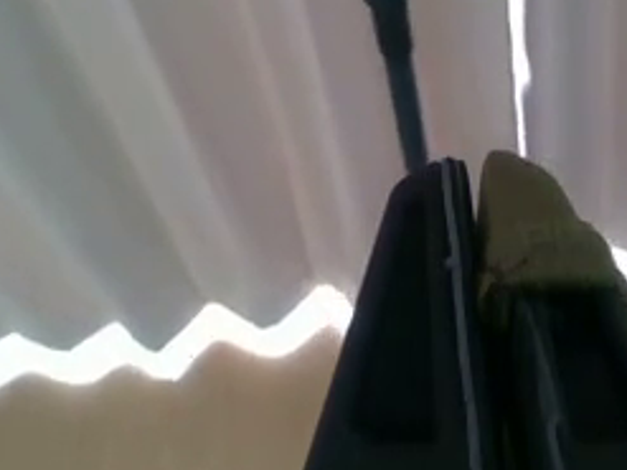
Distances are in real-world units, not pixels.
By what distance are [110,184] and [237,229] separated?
18.3 cm

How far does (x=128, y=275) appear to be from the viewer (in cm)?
130.7

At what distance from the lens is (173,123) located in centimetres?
105.2

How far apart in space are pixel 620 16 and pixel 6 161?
780 mm

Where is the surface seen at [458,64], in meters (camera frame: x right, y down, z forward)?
(0.173, -0.203, 0.977)

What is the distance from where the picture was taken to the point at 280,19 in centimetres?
91.9

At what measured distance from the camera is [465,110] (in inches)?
40.55

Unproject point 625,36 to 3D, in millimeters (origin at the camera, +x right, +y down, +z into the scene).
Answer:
(370, -236, 950)

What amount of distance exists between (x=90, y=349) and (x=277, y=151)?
1.721 ft

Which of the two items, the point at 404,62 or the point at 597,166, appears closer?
the point at 404,62

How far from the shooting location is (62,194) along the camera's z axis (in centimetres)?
116.2

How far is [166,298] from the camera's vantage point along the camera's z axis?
1366mm

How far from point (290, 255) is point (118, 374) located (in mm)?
357

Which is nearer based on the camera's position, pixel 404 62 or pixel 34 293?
pixel 404 62

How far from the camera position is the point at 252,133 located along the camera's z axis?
108.0cm

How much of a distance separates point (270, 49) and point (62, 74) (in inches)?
10.02

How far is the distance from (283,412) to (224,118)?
47.9 cm

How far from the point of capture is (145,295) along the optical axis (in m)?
1.349

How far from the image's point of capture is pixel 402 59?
0.629 m

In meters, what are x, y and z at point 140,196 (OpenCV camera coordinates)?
(-0.237, -0.055, 1.201)
